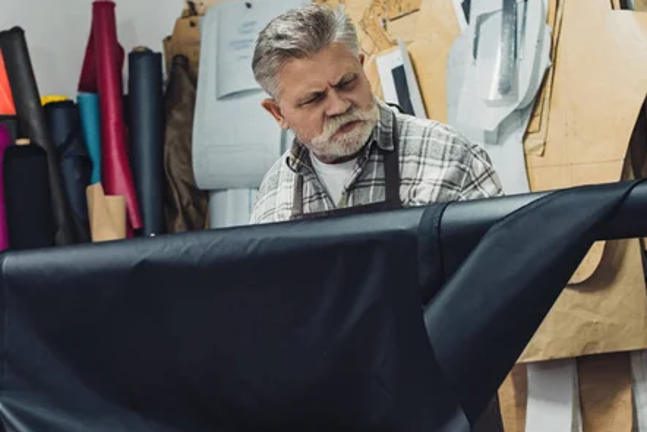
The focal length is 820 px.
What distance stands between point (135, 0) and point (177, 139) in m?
0.64

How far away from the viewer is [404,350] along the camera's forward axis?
0.87 m

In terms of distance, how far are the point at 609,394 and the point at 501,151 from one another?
0.69 meters

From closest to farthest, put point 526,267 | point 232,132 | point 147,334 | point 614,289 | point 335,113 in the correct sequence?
point 526,267, point 147,334, point 335,113, point 614,289, point 232,132

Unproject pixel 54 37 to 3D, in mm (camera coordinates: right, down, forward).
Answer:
(-966, -642, 2972)

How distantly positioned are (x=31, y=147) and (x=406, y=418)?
1.95 metres

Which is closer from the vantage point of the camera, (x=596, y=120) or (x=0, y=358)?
(x=0, y=358)

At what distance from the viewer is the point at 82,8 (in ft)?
10.1

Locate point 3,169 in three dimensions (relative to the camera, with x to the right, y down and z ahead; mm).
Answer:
(-966, -141, 2483)

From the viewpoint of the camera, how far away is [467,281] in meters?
0.78

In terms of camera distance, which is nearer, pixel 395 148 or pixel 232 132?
pixel 395 148

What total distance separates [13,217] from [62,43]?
833 millimetres

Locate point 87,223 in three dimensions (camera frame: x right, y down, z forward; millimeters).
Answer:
(-762, 24, 2644)

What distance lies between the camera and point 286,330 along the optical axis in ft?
3.11

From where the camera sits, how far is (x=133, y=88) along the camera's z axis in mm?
2743

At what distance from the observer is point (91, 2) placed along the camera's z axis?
310cm

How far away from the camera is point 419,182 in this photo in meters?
1.62

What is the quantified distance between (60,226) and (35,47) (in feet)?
2.41

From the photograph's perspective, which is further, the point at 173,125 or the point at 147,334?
the point at 173,125

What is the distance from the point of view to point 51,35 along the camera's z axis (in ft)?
9.72

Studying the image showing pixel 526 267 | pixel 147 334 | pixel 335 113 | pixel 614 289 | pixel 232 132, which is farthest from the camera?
pixel 232 132

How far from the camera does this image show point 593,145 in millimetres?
2094

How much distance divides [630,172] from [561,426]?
26.4 inches
